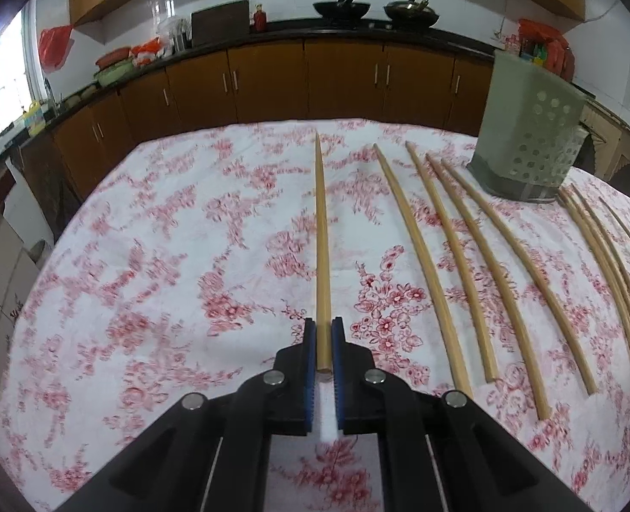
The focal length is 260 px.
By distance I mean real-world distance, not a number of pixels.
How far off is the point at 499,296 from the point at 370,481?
0.14m

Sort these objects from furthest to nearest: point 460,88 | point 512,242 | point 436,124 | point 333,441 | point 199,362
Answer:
point 436,124 → point 460,88 → point 512,242 → point 199,362 → point 333,441

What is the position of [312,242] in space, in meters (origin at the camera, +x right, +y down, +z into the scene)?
(-0.002, -0.009, 0.180)

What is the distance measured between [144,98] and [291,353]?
5.570 ft

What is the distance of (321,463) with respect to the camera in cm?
9.2

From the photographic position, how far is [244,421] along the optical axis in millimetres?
60

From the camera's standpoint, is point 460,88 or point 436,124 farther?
point 436,124

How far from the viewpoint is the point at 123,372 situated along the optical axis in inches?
4.63

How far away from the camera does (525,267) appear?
158 millimetres

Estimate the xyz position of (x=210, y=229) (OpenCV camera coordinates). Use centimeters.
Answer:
(-8.2, -2.1, 19.4)

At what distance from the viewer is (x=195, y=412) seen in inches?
2.40

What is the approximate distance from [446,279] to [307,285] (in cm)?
9.0

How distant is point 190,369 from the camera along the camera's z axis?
0.12 m

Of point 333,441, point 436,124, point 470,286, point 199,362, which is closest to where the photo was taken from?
point 333,441

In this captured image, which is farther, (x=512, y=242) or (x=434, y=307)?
(x=512, y=242)

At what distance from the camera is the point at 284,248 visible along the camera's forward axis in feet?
0.58

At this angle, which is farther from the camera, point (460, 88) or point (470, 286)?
point (460, 88)

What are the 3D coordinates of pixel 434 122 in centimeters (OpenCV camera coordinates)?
(64.8, -74.5, 120.6)

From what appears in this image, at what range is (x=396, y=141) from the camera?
28.6 cm

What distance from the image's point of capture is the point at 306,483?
8.6 cm

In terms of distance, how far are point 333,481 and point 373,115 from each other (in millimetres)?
1451

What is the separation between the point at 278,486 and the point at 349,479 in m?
0.03

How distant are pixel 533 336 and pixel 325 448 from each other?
0.478 feet
